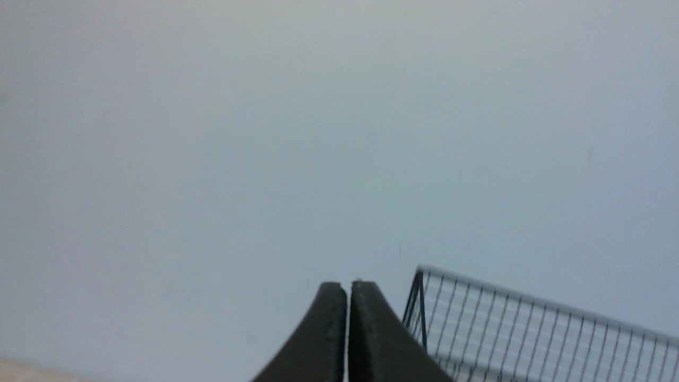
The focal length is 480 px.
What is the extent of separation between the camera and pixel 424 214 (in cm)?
57.8

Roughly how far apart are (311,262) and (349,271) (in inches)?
1.85

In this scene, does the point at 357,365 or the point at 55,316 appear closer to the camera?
the point at 357,365

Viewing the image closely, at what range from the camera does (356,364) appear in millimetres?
97

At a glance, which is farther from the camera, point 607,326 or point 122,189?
point 607,326

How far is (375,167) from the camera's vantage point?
562 mm

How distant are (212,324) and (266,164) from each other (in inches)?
8.08

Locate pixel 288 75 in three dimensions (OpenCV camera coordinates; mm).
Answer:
(-60, -137, 537)

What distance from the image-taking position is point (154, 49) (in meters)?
0.522

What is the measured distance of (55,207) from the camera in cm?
54.5

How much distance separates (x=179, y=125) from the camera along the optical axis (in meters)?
0.537

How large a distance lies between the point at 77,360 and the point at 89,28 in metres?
0.382

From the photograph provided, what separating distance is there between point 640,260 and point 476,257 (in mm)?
213

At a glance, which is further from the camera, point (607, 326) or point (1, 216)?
point (607, 326)

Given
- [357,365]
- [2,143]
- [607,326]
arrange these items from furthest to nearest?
[607,326] → [2,143] → [357,365]

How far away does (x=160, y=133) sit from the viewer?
21.15 inches

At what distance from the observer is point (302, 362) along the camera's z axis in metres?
0.079

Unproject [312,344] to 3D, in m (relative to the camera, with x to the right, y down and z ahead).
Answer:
(-0.005, 0.026, 0.085)

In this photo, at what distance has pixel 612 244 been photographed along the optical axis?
604mm

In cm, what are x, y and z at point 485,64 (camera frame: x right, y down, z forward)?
(16.6, -15.3, 55.5)

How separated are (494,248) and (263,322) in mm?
297

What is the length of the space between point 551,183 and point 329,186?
0.270m

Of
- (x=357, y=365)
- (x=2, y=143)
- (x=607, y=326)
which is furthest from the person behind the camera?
(x=607, y=326)
